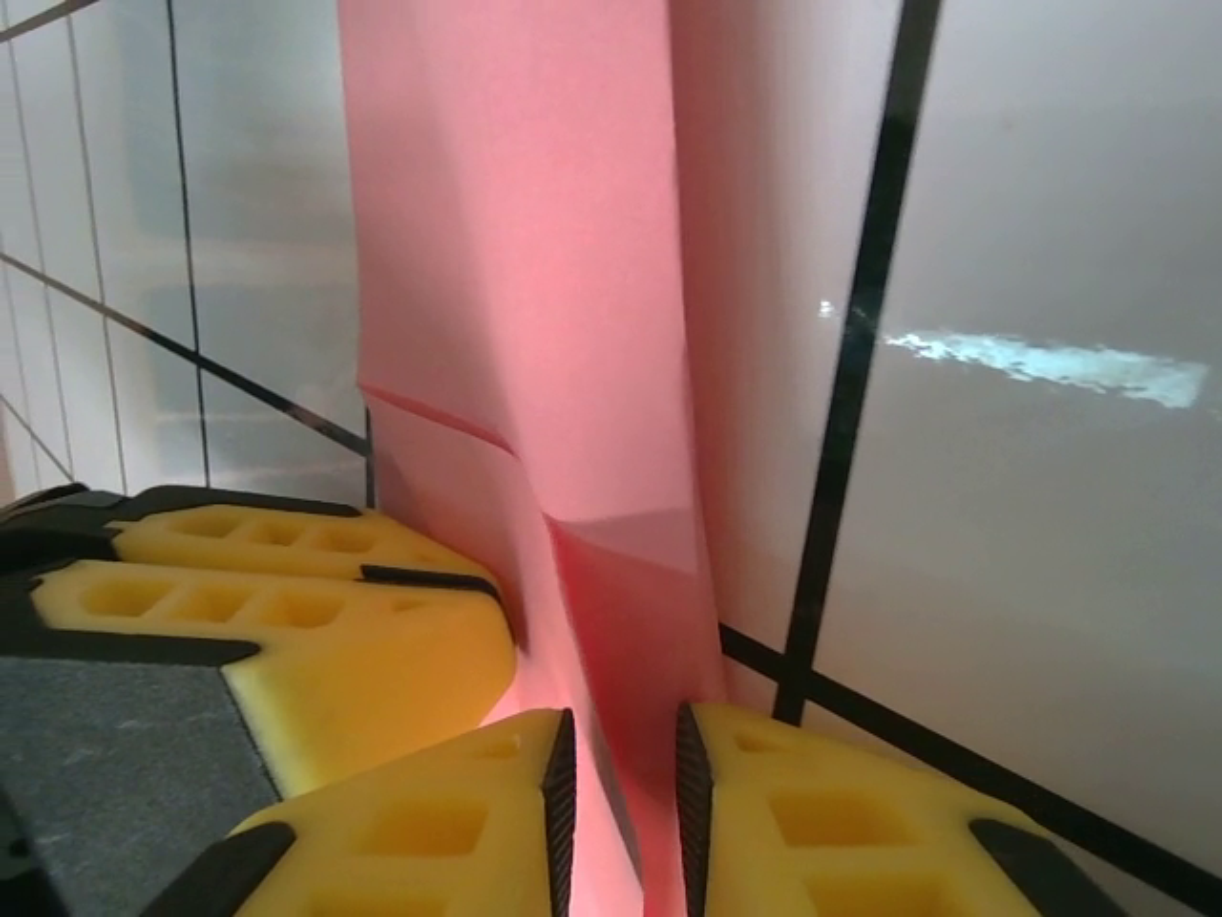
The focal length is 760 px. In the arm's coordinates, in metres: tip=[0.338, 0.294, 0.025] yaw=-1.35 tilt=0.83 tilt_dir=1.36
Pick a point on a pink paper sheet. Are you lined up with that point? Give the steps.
Pink paper sheet: pixel (524, 348)
Going straight down, the gripper lands at: (684, 713)
Error right in the image ≈ -0.028 m
Error up in the image ≈ 0.049 m
Image right, in the arm's axes = (cos(yaw), sin(yaw)) = (cos(-1.35), sin(-1.35)) = (0.219, -0.976)
Image up, in the arm's axes = (-sin(yaw), cos(yaw)) = (0.976, 0.219)
Move = error right · image right + error up · image up = -0.028 · (0.219, -0.976) + 0.049 · (0.976, 0.219) = (0.042, 0.038) m
New position = tip + move = (0.338, 0.294) + (0.042, 0.038) = (0.380, 0.332) m
Length of the move = √(0.042² + 0.038²) = 0.057 m
Lined up (within 0.02 m)? 0.057 ≥ 0.02, so no
